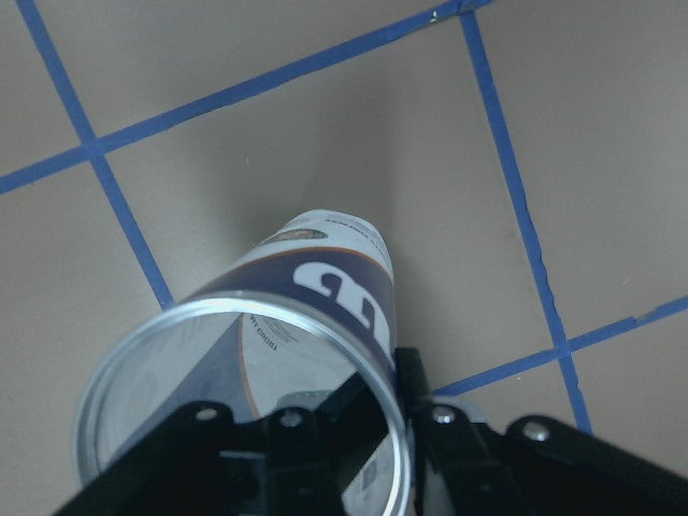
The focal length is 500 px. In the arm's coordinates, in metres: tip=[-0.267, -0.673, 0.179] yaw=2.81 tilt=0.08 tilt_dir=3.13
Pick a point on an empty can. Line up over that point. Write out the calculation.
Empty can: pixel (324, 291)
Going straight down, the gripper lands at: (389, 378)
Gap right in the picture ≈ -0.020 m
Gap up in the picture ≈ 0.030 m
Picture right, in the arm's axes = (cos(yaw), sin(yaw)) = (cos(2.81), sin(2.81)) = (-0.946, 0.326)
Picture up, in the arm's axes = (-sin(yaw), cos(yaw)) = (-0.326, -0.946)
Move = gap right × picture right + gap up × picture up = -0.020 × (-0.946, 0.326) + 0.030 × (-0.326, -0.946) = (0.009, -0.035) m
New position = tip + move = (-0.267, -0.673) + (0.009, -0.035) = (-0.258, -0.708) m
Length of the move = √(0.009² + (-0.035)²) = 0.036 m
Already lined up (within 0.02 m)? 0.036 ≥ 0.02, so no
